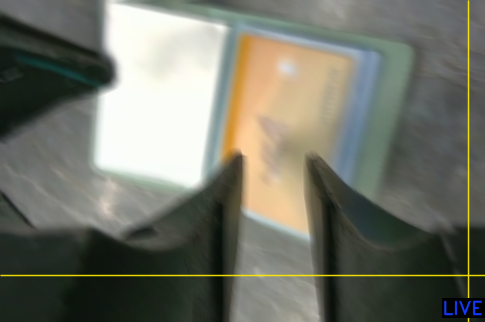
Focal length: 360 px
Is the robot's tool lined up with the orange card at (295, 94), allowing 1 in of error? Yes.
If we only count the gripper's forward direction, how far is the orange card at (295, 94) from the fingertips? 1.2 in.
